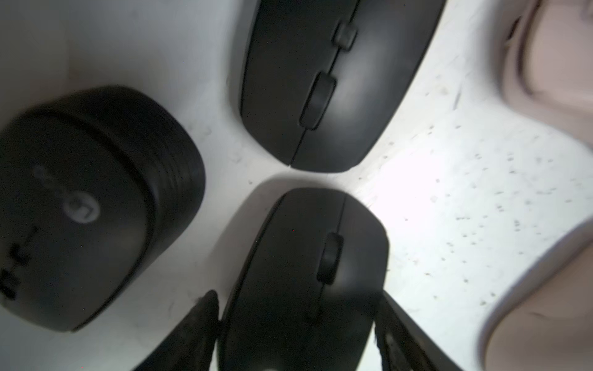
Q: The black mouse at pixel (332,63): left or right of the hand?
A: right
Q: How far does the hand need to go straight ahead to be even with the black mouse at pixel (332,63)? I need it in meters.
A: 0.012 meters
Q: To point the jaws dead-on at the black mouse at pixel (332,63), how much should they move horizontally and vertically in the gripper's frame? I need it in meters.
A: right by 0.012 meters / up by 0.089 meters
